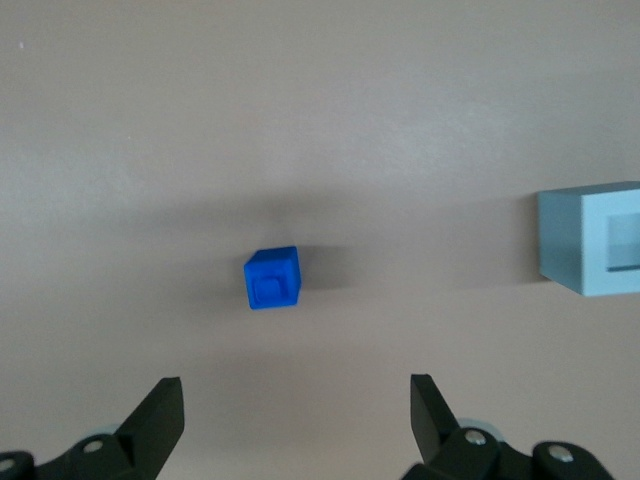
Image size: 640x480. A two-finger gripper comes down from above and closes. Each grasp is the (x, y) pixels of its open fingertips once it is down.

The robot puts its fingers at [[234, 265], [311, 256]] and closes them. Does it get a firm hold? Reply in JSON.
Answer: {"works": true}

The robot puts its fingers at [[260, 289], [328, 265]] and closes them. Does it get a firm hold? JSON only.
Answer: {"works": false, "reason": "finger_hits_object"}

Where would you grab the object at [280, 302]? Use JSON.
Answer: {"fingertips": [[243, 281], [308, 275]]}

